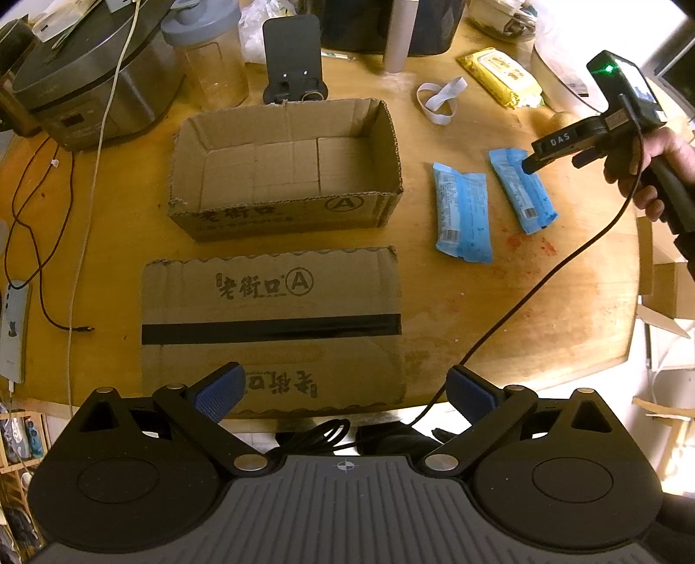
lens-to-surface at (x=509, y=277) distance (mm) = 355
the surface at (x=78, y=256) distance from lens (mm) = 315
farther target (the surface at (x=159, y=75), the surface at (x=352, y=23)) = surface at (x=352, y=23)
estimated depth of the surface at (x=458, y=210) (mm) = 340
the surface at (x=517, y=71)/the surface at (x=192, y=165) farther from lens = surface at (x=517, y=71)
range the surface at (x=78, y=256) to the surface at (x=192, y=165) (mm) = 203
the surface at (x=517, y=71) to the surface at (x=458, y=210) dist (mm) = 306
